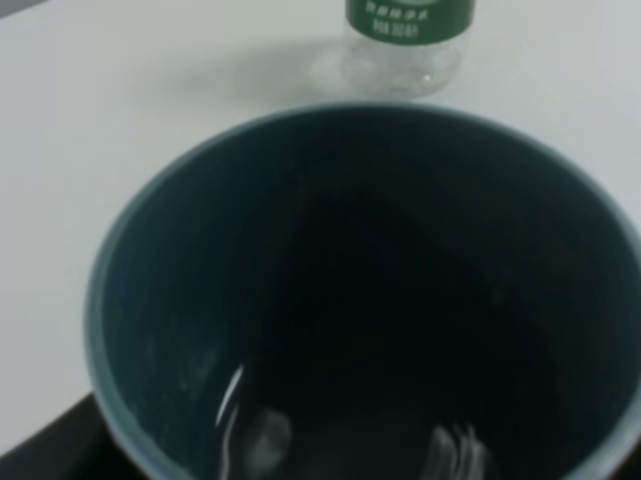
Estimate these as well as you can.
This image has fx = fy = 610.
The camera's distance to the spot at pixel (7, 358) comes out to 0.19 meters.
